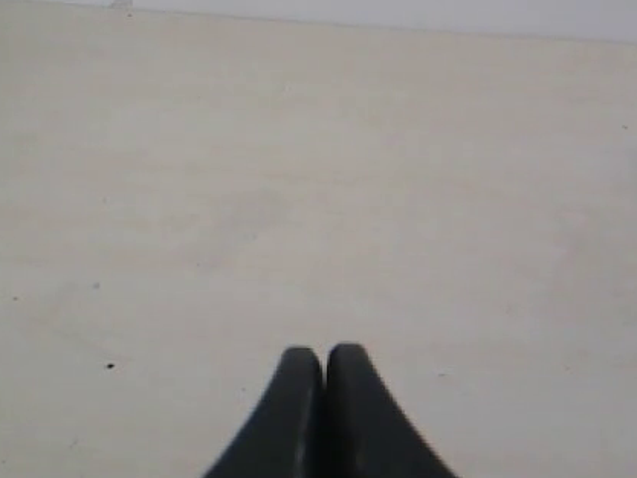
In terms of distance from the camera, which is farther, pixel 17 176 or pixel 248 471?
pixel 17 176

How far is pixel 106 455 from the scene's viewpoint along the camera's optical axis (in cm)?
31.0

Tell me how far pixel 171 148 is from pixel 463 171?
0.19 meters

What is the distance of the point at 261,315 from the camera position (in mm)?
376

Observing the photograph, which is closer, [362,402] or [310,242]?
[362,402]

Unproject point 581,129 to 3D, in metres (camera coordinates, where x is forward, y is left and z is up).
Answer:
(0.536, -0.188, 0.079)

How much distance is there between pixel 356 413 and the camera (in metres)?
0.10

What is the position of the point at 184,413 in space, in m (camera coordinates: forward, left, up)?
(0.328, 0.057, -0.074)

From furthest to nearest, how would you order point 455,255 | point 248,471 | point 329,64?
point 329,64
point 455,255
point 248,471

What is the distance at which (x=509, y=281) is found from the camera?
1.321 feet

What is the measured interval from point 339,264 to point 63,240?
0.501ft

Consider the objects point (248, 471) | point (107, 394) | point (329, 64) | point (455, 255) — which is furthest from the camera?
point (329, 64)

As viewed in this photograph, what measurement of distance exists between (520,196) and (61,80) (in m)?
0.35

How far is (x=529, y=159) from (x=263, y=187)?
180mm

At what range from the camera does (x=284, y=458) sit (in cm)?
8.4

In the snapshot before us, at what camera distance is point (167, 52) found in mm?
613

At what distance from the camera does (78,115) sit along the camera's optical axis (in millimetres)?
526

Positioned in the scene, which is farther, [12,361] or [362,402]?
[12,361]

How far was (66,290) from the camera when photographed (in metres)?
0.39

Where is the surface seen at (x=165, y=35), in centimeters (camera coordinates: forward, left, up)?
(63.8, 13.0, 17.4)

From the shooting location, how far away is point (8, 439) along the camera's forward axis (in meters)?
0.32

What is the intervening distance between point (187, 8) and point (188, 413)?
0.45 metres

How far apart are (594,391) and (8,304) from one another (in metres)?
0.28
